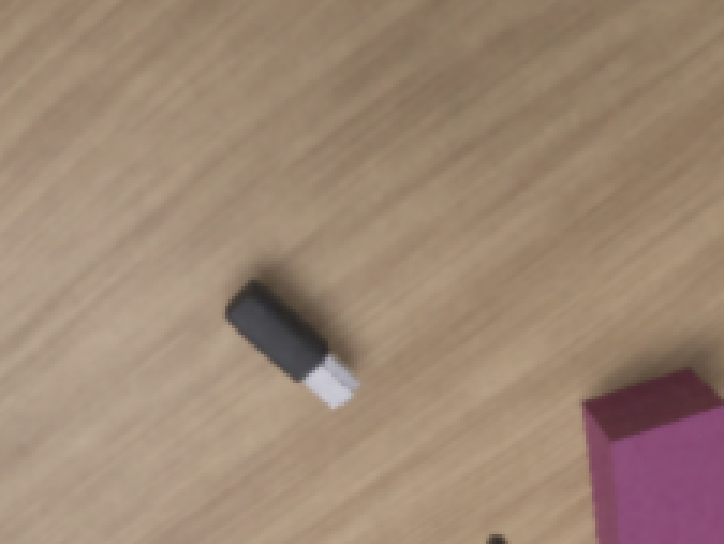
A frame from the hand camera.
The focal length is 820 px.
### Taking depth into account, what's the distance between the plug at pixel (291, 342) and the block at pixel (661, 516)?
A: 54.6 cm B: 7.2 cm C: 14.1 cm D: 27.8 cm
C: 14.1 cm

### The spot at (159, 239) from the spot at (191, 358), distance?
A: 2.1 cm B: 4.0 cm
B: 4.0 cm

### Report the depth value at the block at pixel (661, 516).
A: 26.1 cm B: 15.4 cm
A: 26.1 cm

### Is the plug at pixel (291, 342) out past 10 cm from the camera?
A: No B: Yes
B: Yes

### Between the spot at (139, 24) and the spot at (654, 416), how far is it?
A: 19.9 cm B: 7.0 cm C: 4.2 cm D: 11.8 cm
A: 19.9 cm

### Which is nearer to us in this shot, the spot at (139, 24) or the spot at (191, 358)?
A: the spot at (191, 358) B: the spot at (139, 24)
B: the spot at (139, 24)

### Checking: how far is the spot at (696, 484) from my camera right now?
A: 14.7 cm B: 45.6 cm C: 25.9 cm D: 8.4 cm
C: 25.9 cm

